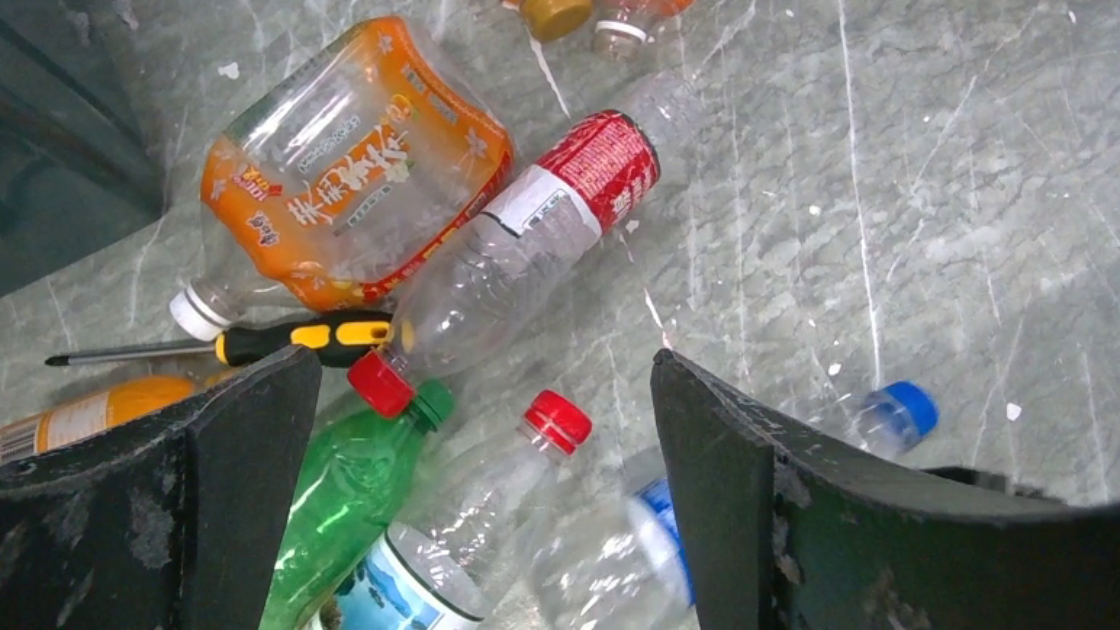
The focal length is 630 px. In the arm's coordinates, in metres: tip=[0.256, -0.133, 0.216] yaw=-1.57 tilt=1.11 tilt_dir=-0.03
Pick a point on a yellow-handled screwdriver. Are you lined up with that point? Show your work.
Yellow-handled screwdriver: pixel (341, 333)
Spot straight below the gripper: (477, 398)
Offset right in the image: about -0.071 m
Offset up in the image: about 0.030 m
Image right, in the arm's axes = (cos(yaw), sin(yaw)) = (cos(-1.57), sin(-1.57)) = (0.001, -1.000)
Image up, in the arm's axes = (-sin(yaw), cos(yaw)) = (1.000, 0.001)
Move = offset right * image right + offset up * image up = -0.071 * (0.001, -1.000) + 0.030 * (1.000, 0.001) = (0.030, 0.071) m
Goal = tip + move = (0.256, -0.133) + (0.030, 0.071) = (0.286, -0.062) m
Distance to move = sqrt(0.030^2 + 0.071^2) = 0.077 m
Lined up (within 0.02 m)? 0.077 >= 0.02, so no
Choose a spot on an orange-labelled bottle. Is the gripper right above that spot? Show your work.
Orange-labelled bottle: pixel (64, 426)
Spot straight below the gripper: (477, 398)
Offset right in the image: about -0.189 m
Offset up in the image: about -0.019 m
Image right, in the arm's axes = (cos(yaw), sin(yaw)) = (cos(-1.57), sin(-1.57)) = (0.001, -1.000)
Image up, in the arm's axes = (-sin(yaw), cos(yaw)) = (1.000, 0.001)
Move = offset right * image right + offset up * image up = -0.189 * (0.001, -1.000) + (-0.019) * (1.000, 0.001) = (-0.019, 0.189) m
Goal = tip + move = (0.256, -0.133) + (-0.019, 0.189) = (0.237, 0.056) m
Distance to move = sqrt((-0.019)^2 + 0.189^2) = 0.190 m
Lined up (within 0.02 m)? 0.190 >= 0.02, so no
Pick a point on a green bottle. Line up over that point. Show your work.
Green bottle: pixel (354, 481)
Spot straight below the gripper: (477, 398)
Offset right in the image: about -0.058 m
Offset up in the image: about -0.042 m
Image right, in the arm's axes = (cos(yaw), sin(yaw)) = (cos(-1.57), sin(-1.57)) = (0.001, -1.000)
Image up, in the arm's axes = (-sin(yaw), cos(yaw)) = (1.000, 0.001)
Move = offset right * image right + offset up * image up = -0.058 * (0.001, -1.000) + (-0.042) * (1.000, 0.001) = (-0.042, 0.058) m
Goal = tip + move = (0.256, -0.133) + (-0.042, 0.058) = (0.214, -0.075) m
Distance to move = sqrt((-0.042)^2 + 0.058^2) = 0.072 m
Already lined up (within 0.02 m)? 0.072 >= 0.02, so no
